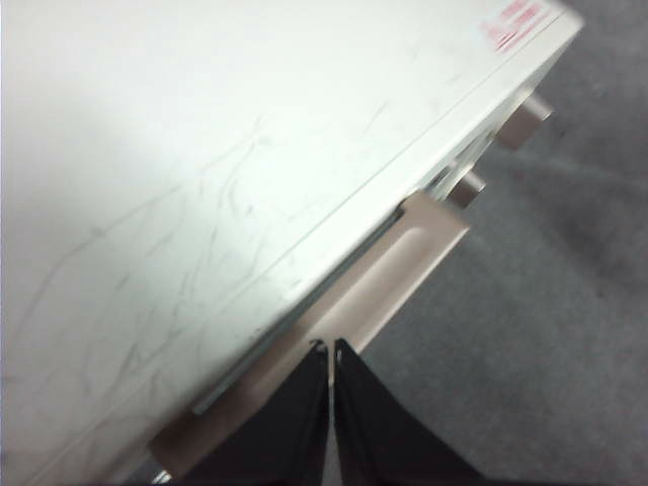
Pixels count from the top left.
So how far away from us is the beige bar handle near column 395, row 274 in this picture? Roughly 17.4 cm from the viewpoint.
Let me know whether the spot at pixel column 259, row 325 is farther from the camera than 10 cm. yes
Estimate the camera's range to the spot at pixel column 156, row 376. About 13.3 cm from the camera.
Depth of the spot at pixel column 615, row 252 from the viewer? It's roughly 44.0 cm from the lens.
